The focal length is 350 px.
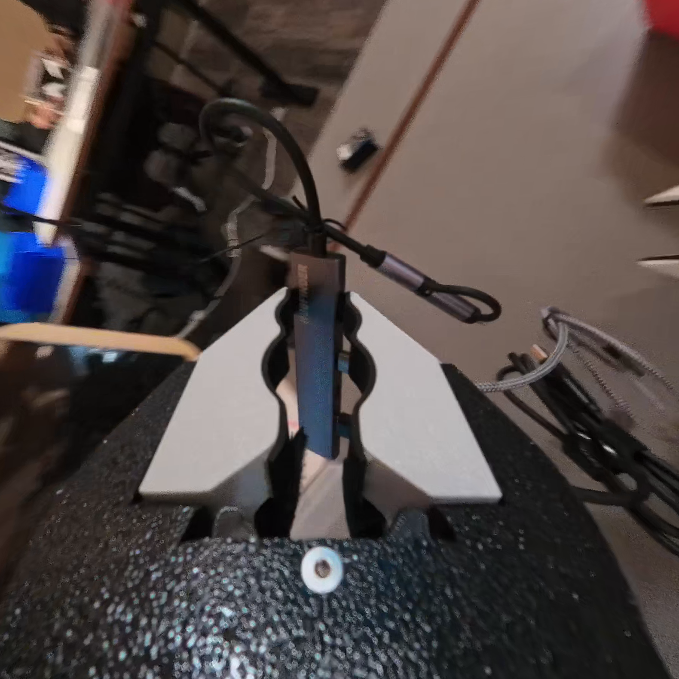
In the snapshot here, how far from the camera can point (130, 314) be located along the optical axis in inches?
99.87

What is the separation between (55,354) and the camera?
0.367 meters

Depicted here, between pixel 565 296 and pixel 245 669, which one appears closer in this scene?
pixel 245 669

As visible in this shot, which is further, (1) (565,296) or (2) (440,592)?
(1) (565,296)

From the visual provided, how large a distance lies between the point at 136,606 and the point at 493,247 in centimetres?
42.8

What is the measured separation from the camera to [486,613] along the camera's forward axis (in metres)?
0.048

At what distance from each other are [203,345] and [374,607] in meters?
0.662

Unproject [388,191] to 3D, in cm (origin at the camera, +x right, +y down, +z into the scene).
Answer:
(6.8, -21.6, 49.7)

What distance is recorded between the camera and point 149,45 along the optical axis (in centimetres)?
116.9

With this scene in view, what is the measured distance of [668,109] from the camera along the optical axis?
0.320 meters

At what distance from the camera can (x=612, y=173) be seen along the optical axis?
13.38 inches

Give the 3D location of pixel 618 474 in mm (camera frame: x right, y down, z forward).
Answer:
(226, 109, 303)

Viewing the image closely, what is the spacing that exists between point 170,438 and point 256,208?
6.650 ft

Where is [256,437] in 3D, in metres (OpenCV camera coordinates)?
(-0.018, 0.021, 0.073)

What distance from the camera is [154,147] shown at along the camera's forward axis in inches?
58.73

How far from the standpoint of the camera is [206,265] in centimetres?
203.1

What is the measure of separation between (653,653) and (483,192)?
440 mm

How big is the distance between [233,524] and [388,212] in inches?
19.36

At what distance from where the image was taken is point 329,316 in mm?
134

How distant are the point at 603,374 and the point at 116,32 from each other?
161.8 centimetres
